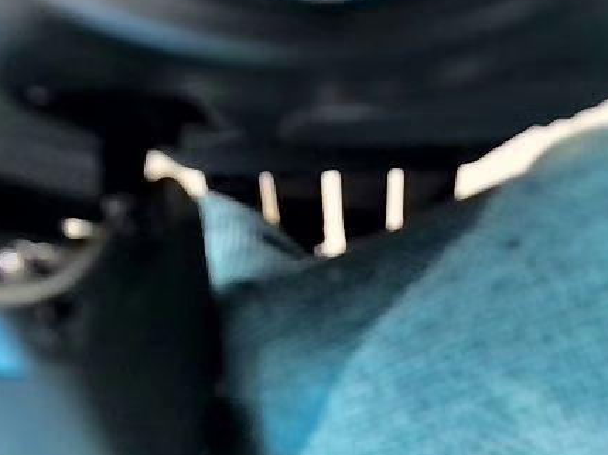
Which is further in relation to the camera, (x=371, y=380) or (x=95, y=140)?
(x=371, y=380)

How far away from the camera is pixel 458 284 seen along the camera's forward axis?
0.294 ft

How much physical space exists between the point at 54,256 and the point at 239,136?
0.102ft

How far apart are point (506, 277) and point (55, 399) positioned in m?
0.084

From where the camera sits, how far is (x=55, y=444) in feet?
0.244

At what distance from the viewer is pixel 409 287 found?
0.094 meters

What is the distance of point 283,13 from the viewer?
5.0cm

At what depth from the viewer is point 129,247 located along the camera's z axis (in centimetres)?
6.8

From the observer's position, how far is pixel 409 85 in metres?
0.056

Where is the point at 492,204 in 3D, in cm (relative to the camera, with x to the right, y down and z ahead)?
(4.3, -0.5, 9.4)

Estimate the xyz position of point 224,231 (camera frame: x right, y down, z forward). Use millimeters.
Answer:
(-20, 1, 111)

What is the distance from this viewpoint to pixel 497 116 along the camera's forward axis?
0.060 meters

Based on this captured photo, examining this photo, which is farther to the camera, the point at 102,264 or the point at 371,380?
the point at 371,380

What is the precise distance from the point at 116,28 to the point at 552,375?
9.4 cm

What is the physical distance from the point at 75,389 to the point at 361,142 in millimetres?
57

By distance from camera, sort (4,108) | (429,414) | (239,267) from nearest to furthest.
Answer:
(4,108) < (429,414) < (239,267)

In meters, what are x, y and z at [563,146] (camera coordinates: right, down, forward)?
(0.060, -0.019, 0.094)

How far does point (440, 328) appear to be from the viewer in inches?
3.44

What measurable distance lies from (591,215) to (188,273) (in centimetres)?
8.2

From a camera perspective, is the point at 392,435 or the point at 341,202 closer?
the point at 392,435

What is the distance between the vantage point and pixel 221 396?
0.104m

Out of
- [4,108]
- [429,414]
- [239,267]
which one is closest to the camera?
[4,108]

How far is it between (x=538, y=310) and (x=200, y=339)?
7.1cm
